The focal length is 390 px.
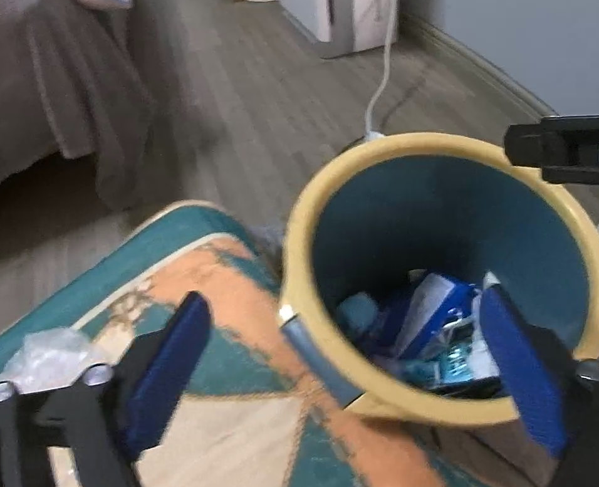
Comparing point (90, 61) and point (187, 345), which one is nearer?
point (187, 345)

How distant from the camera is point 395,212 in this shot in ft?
1.237

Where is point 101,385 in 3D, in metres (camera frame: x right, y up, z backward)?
(-0.044, -0.032, -0.073)

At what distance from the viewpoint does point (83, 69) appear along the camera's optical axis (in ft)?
1.710

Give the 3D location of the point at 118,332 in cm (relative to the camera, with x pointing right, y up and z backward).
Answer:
(-15.0, -7.7, -29.1)

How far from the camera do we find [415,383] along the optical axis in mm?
372

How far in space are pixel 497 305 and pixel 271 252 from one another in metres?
0.503

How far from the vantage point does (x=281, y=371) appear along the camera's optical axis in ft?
0.848

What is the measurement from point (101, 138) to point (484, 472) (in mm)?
775

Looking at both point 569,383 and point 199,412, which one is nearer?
point 569,383

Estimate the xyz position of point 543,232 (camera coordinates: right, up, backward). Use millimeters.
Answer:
(226, 4, -308)

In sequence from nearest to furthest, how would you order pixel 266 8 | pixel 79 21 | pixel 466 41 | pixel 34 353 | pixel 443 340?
pixel 34 353 → pixel 443 340 → pixel 79 21 → pixel 466 41 → pixel 266 8

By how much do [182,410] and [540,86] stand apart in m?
0.796

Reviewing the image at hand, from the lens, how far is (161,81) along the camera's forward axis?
97.4 cm

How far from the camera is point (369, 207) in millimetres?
355

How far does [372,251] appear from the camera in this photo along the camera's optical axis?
1.347ft

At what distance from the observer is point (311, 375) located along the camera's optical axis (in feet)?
0.837

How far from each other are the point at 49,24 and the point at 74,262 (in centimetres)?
42.0

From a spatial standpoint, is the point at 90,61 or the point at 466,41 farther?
the point at 466,41

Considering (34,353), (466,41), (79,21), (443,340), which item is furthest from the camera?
(466,41)

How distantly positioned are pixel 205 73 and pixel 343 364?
961 mm

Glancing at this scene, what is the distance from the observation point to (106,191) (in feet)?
2.227

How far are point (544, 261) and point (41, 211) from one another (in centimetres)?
92.1
